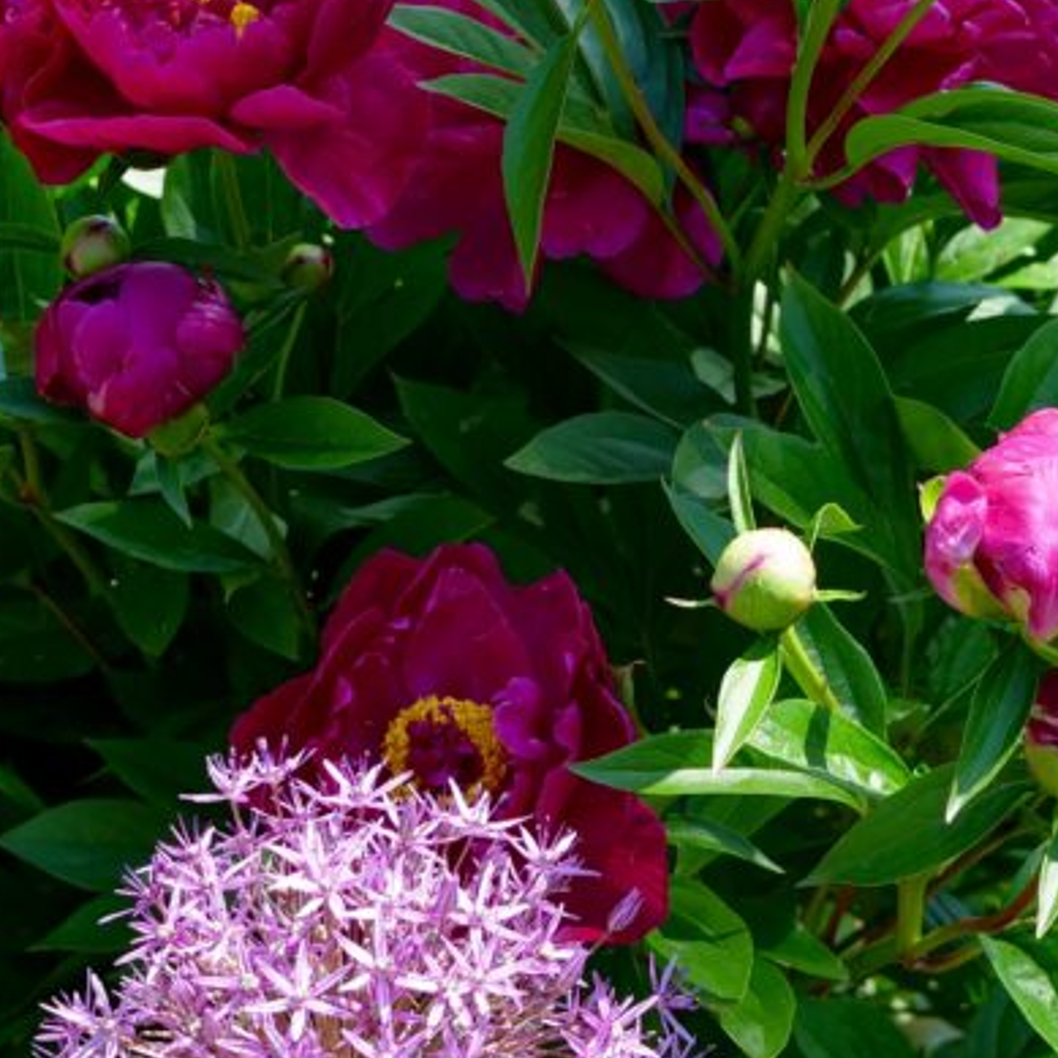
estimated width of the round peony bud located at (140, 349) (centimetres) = 4.8
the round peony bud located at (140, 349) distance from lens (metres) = 0.981
